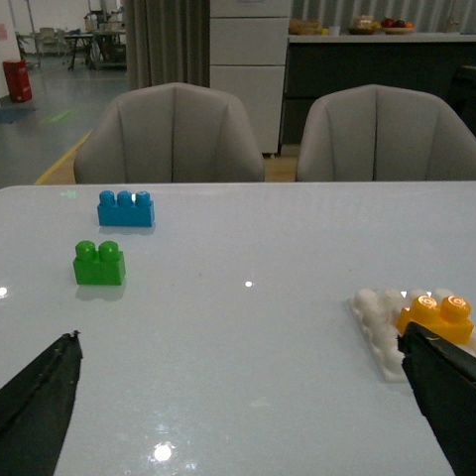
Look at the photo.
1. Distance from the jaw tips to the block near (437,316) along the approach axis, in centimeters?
23.3 cm
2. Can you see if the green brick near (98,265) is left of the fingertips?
Yep
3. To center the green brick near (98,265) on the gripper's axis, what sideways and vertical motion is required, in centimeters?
Left 13.5 cm / down 22.0 cm
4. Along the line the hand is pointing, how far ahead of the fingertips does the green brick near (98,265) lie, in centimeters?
36.6 cm
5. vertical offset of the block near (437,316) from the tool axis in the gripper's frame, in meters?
Down 0.197 m
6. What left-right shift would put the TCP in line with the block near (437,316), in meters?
Right 0.241 m
